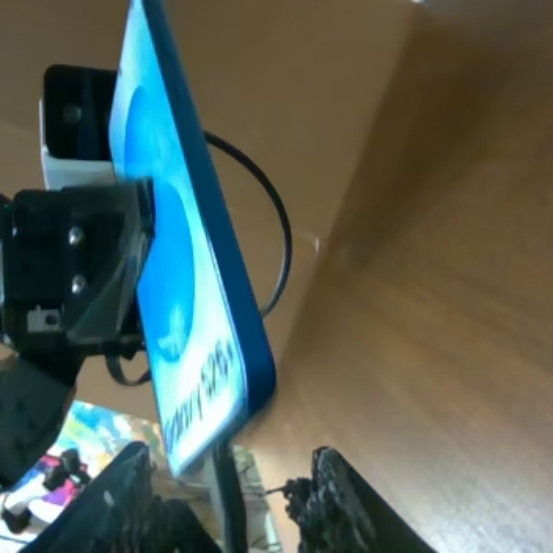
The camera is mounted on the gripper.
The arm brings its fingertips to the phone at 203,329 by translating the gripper 0.8 cm to the left, 0.7 cm up and 4.0 cm forward.
